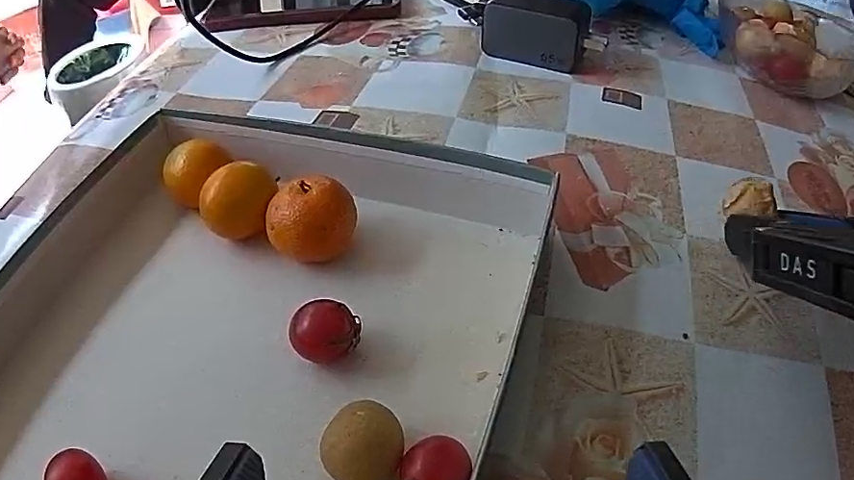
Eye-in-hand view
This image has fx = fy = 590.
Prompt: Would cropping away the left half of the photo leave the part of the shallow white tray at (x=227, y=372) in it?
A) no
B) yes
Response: A

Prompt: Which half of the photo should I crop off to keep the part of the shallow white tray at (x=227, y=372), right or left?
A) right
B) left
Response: A

